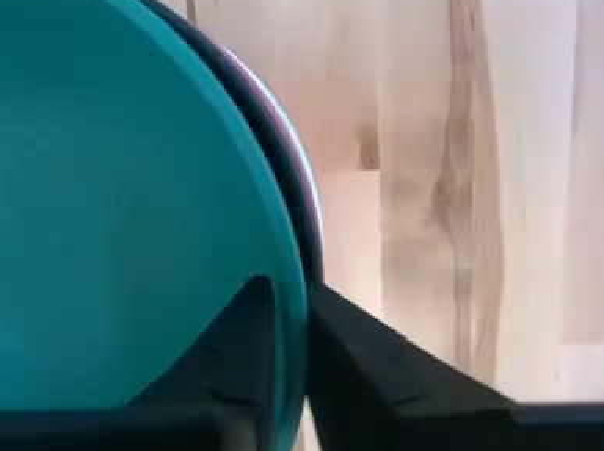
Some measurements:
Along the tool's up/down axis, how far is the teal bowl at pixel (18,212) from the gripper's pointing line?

Up: 10 mm

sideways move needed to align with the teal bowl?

Left: 68 mm

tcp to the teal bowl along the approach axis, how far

25 mm

